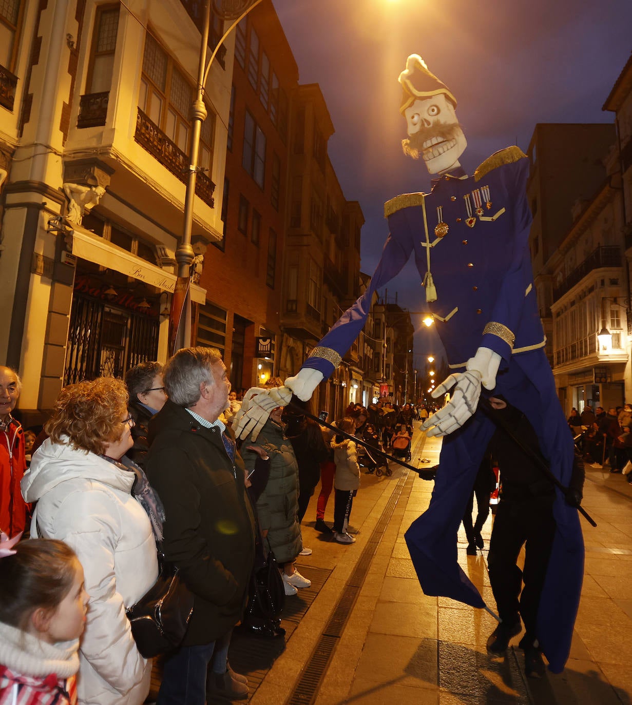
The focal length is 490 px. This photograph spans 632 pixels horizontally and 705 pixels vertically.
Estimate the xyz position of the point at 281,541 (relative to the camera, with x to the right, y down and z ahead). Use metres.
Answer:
(-0.31, 1.69, 4.41)

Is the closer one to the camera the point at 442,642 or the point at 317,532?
the point at 442,642

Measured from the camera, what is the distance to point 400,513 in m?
8.37

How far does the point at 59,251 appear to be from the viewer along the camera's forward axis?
8648mm

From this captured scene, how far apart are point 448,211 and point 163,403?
237 centimetres

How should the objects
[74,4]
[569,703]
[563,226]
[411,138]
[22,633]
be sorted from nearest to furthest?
[22,633]
[569,703]
[411,138]
[74,4]
[563,226]

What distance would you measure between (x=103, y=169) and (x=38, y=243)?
189 centimetres

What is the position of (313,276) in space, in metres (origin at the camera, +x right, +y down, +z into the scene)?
(-0.10, -3.54, 22.86)

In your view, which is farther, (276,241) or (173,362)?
(276,241)

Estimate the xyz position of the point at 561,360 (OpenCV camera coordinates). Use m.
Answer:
(16.33, 0.56, 32.78)

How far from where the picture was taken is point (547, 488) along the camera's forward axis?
10.4ft

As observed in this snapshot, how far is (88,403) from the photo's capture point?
2115mm

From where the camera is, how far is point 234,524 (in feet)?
7.73

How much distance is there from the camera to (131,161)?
9.34m

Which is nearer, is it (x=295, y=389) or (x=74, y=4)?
(x=295, y=389)

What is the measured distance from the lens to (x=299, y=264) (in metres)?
21.4

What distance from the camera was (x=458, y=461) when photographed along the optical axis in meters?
3.42

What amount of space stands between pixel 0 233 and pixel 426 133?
782 centimetres

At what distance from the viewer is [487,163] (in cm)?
318

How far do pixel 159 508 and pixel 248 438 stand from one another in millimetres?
2112

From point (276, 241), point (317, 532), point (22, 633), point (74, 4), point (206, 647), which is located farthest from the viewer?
point (276, 241)

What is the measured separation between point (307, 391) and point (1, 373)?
2.45m

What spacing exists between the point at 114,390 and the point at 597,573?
5387 millimetres
